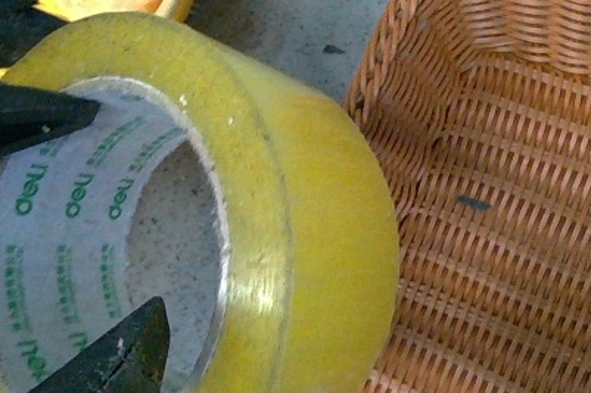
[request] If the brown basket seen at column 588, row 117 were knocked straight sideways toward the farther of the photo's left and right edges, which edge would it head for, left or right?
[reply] left
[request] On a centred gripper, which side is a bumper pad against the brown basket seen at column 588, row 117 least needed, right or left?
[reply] left
